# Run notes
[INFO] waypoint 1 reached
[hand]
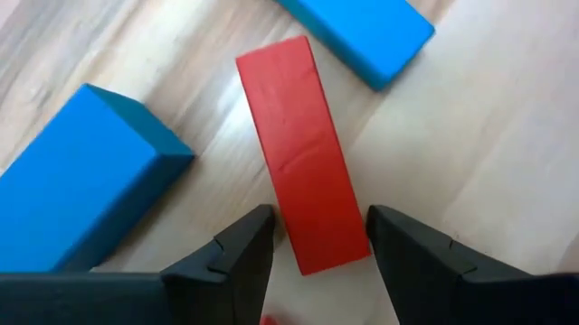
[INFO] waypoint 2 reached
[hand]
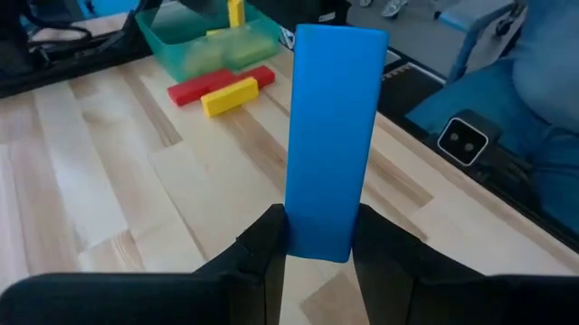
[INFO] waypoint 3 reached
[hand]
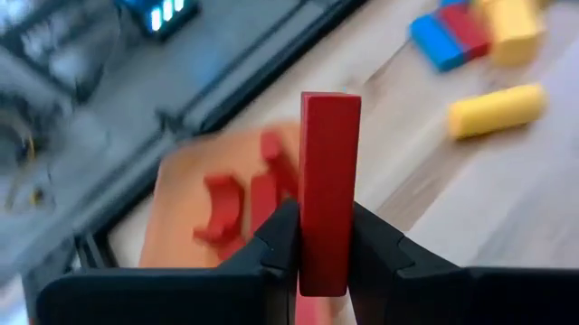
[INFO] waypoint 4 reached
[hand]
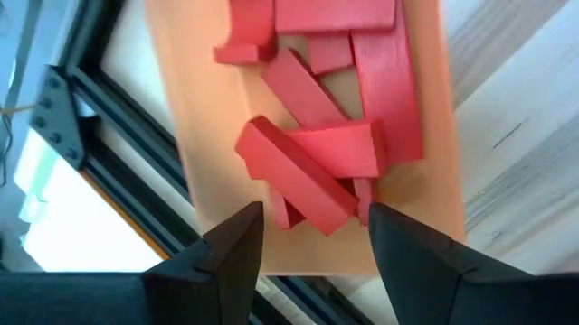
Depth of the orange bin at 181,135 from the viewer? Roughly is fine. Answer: 15 cm
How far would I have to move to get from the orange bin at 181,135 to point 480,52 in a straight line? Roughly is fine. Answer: 16 cm
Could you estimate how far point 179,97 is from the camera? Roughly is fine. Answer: 15 cm
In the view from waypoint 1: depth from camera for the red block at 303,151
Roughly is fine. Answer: 9 cm
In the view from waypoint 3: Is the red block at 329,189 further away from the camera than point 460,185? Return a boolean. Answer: false
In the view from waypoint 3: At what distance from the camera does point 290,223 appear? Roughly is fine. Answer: 8 cm
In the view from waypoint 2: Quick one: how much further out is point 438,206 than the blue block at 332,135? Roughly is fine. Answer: 21 cm
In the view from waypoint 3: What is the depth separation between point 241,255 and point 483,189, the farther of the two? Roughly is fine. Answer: 16 cm
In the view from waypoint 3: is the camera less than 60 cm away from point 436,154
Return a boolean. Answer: true
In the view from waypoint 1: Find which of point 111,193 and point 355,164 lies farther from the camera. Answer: point 355,164
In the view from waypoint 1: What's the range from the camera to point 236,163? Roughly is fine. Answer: 11 cm
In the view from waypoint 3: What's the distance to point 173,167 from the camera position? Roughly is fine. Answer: 25 cm
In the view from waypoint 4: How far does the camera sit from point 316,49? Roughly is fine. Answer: 17 cm
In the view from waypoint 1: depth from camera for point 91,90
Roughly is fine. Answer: 8 cm
